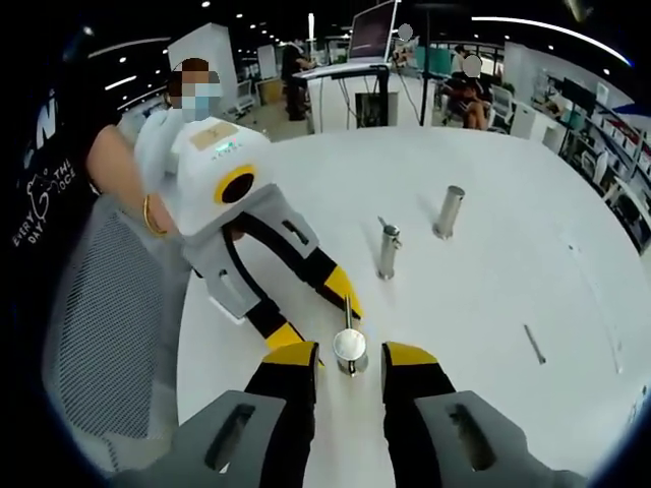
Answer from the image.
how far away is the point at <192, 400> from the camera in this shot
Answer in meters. From the viewpoint of this photo, the point at <192, 400> is 0.134m away.
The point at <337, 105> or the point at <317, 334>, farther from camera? As for the point at <337, 105> and the point at <317, 334>, the farther away is the point at <337, 105>.
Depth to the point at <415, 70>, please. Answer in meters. In this image, the depth of the point at <415, 70> is roughly 1.285m.
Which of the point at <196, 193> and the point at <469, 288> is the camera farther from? Between the point at <196, 193> and the point at <469, 288>, the greater distance from the camera belongs to the point at <469, 288>.
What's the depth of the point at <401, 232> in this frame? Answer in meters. The estimated depth of the point at <401, 232> from the camera is 0.253m.
